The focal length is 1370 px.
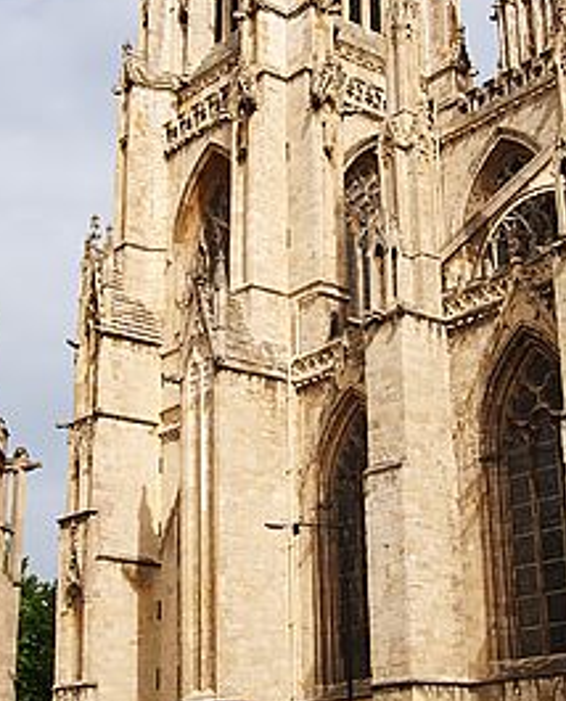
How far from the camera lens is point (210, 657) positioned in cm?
3268

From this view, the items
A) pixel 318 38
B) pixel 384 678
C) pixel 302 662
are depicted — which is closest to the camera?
pixel 384 678

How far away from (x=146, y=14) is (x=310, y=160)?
11.5 metres

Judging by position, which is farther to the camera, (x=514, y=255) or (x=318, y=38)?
(x=318, y=38)

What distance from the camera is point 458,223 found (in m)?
37.6

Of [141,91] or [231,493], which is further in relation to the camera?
[141,91]

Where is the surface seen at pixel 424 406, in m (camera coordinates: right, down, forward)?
(3.11, 1.21, 29.87)

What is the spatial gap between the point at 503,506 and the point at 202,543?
8244 millimetres

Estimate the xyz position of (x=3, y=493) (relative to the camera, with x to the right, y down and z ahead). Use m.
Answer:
(-7.13, 3.64, 35.92)

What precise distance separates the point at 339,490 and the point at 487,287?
22.7 ft

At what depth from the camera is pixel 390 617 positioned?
94.2 ft

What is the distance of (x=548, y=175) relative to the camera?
33.0 m

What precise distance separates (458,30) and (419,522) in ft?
70.8

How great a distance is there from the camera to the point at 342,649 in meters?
33.2

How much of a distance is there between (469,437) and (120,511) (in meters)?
12.3

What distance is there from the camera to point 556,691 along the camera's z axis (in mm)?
26437

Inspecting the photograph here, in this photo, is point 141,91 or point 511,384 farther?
point 141,91

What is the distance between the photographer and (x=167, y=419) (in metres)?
40.1

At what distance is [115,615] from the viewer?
122 ft

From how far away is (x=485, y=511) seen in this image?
29.3m

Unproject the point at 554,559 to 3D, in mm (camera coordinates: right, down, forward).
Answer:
(5516, 4248, 27647)

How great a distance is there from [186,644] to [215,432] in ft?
16.7

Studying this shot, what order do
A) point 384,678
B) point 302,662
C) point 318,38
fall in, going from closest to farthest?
point 384,678 → point 302,662 → point 318,38
